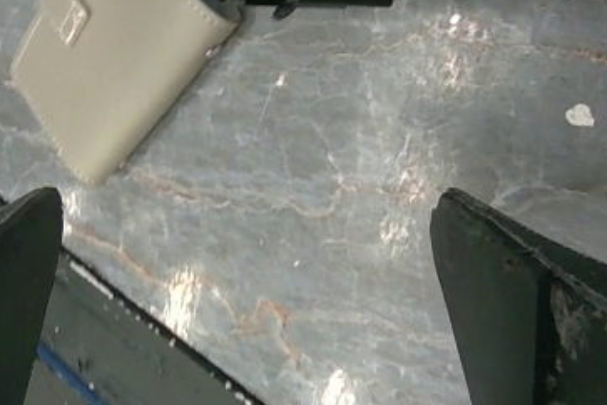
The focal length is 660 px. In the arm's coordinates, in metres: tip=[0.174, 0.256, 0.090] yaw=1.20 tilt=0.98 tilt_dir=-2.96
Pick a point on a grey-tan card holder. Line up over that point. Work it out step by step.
Grey-tan card holder: pixel (119, 37)
Where the gripper would land: (394, 161)
Error right in the image ≈ -0.106 m
Error up in the image ≈ 0.043 m
Image right, in the arm's axes = (cos(yaw), sin(yaw)) = (cos(1.20), sin(1.20)) = (0.362, 0.932)
Image up, in the arm's axes = (-sin(yaw), cos(yaw)) = (-0.932, 0.362)
Move = error right * image right + error up * image up = -0.106 * (0.362, 0.932) + 0.043 * (-0.932, 0.362) = (-0.078, -0.083) m
Target = tip + move = (0.174, 0.256) + (-0.078, -0.083) = (0.096, 0.173) m
Distance to move = sqrt((-0.078)^2 + (-0.083)^2) = 0.114 m
Already lined up (within 0.02 m)? 0.114 >= 0.02, so no
